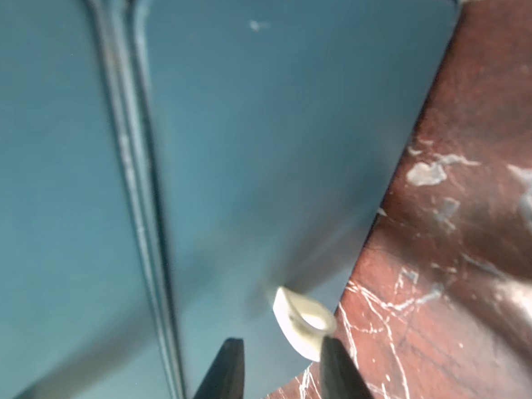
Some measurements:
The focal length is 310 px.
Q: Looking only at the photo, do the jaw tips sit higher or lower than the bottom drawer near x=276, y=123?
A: Lower.
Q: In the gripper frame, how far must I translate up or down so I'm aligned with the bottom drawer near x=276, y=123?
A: 6.9 cm up.
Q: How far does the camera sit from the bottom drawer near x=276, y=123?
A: 6.3 cm.
